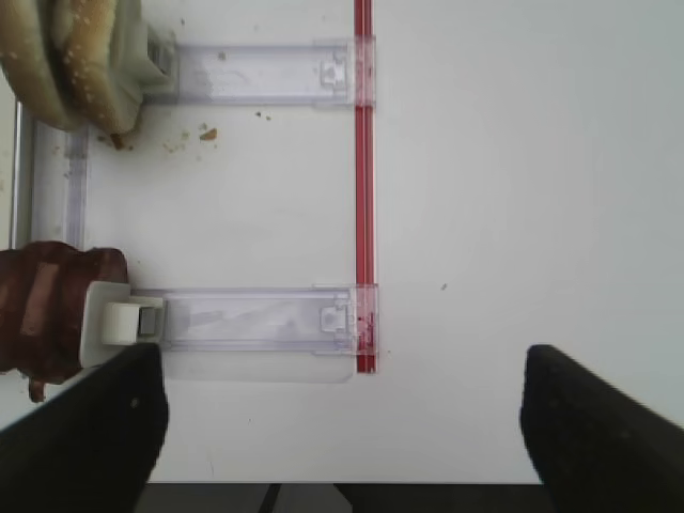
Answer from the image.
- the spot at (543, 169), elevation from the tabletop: 0.0 inches
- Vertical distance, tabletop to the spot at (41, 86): 3.0 inches
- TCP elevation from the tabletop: 6.8 inches
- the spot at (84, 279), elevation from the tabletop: 2.0 inches
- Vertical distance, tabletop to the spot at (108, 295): 1.7 inches
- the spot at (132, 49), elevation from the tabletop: 2.0 inches
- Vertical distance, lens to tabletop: 11.6 inches
